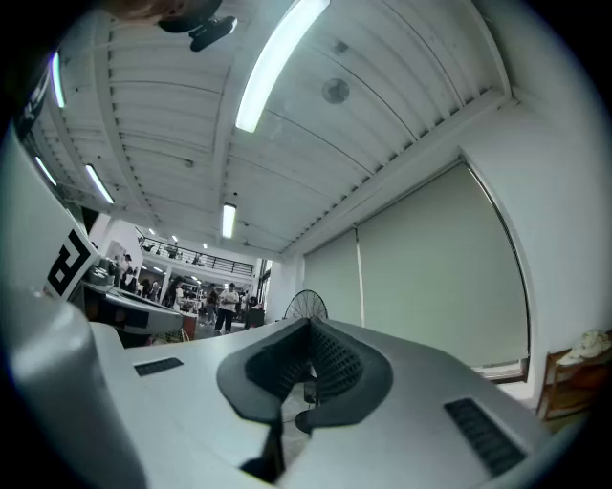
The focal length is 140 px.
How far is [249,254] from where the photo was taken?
425.6 centimetres

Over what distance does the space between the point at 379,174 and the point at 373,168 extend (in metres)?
0.12

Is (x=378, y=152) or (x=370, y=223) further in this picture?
(x=370, y=223)

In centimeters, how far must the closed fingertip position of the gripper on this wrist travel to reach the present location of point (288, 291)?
394.0

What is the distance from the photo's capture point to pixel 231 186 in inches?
87.90

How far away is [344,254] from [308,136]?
193.3 cm

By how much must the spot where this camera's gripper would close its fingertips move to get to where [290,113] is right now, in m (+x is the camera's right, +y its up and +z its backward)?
(-0.194, 1.489, -1.151)

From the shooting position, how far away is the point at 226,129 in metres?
1.22

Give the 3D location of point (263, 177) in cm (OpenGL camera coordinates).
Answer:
(-70.2, 105.3, -208.9)

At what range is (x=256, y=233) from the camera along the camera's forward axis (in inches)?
143.97

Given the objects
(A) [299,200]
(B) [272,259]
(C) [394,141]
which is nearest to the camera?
(C) [394,141]

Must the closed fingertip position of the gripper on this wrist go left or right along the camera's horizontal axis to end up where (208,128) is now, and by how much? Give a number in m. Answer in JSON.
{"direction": "left", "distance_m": 1.229}

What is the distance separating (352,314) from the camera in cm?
203.9

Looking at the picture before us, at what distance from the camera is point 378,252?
1.96 metres

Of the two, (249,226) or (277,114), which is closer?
(277,114)

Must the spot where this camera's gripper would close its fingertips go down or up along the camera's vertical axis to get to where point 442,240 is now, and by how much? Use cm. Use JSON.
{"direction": "up", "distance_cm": 10.3}

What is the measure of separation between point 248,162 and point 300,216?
1459 mm

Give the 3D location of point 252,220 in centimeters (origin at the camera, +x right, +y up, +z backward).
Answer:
(-125.2, 55.5, -312.7)

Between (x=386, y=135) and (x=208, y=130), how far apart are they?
2196 mm

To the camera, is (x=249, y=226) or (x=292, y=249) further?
(x=292, y=249)

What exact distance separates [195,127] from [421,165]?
2.86 meters

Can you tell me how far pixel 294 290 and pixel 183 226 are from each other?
3587mm

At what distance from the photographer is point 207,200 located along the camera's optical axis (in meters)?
2.48

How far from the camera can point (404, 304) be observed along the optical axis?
1.44 m

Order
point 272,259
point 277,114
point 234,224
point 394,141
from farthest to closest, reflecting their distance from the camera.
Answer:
point 272,259 > point 234,224 > point 394,141 > point 277,114

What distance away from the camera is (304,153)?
1730mm

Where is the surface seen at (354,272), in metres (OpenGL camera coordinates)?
(0.730, -0.448, -2.254)
